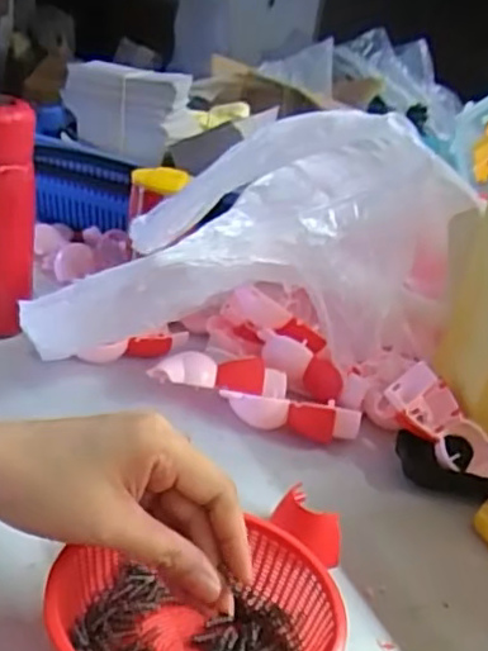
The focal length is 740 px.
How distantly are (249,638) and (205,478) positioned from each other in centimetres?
9.4

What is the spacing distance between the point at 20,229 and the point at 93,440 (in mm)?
373

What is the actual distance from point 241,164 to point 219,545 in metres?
0.31

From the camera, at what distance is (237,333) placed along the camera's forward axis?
643 millimetres

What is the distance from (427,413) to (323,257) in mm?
143

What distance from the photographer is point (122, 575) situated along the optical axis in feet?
1.24

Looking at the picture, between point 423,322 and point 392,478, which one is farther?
point 423,322

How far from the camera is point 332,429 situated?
21.60 inches

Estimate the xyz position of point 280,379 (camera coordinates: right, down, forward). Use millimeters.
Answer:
(29, 43, 581)

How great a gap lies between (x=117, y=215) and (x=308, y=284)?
15.03 inches

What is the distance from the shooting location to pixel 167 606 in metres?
0.38

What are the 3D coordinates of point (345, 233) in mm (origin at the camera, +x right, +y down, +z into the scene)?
(68, -60, 511)

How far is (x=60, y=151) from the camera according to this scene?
0.83 meters

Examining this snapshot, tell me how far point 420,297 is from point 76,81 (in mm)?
465

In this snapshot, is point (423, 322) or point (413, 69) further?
point (413, 69)

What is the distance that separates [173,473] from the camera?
326 millimetres

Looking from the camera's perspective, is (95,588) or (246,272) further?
(246,272)

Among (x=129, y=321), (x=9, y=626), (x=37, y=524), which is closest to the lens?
(x=37, y=524)

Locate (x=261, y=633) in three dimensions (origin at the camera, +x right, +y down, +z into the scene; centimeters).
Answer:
(0.9, 15.6, 35.8)

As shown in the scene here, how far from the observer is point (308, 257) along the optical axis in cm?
50.9

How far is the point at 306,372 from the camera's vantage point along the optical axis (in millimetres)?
606

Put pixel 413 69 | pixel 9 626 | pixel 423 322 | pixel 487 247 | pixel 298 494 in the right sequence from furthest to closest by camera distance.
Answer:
pixel 413 69, pixel 423 322, pixel 487 247, pixel 298 494, pixel 9 626

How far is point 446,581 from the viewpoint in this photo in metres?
0.47
